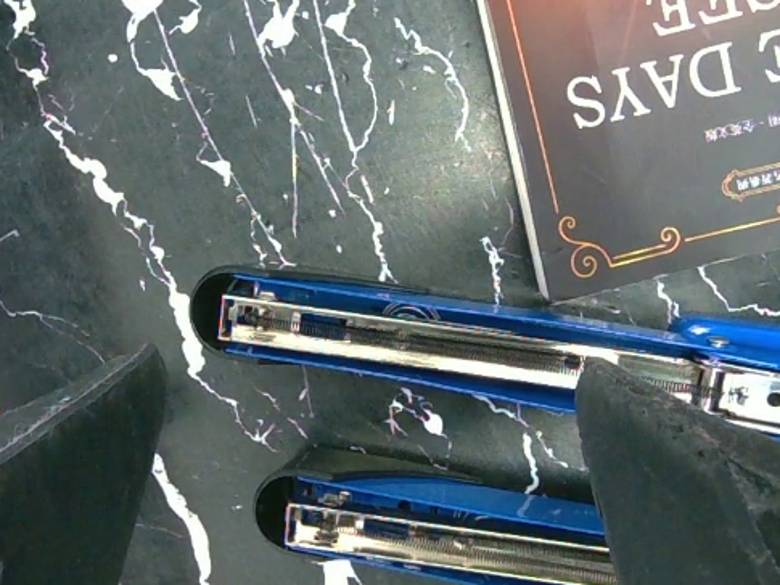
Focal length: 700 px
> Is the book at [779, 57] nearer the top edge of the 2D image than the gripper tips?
Yes.
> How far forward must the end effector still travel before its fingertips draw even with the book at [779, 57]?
3.1 inches.
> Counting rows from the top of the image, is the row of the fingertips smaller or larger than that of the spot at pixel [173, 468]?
Smaller.
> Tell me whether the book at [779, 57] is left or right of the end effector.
Right.
